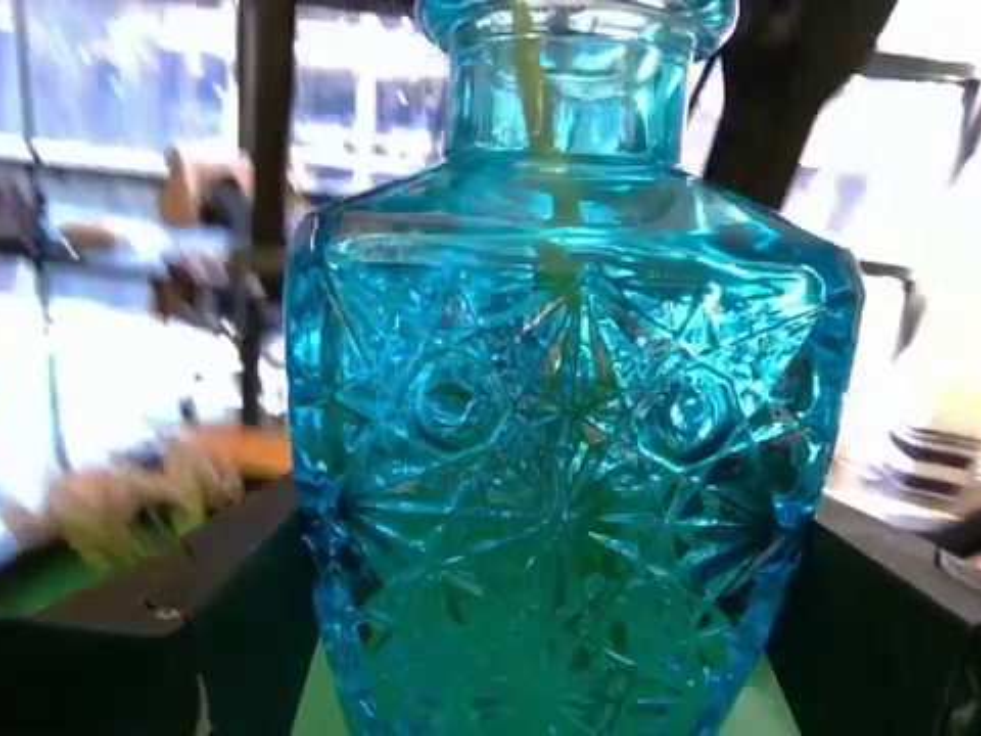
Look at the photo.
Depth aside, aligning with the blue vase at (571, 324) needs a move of 0 centimeters right and 4 centimeters up.
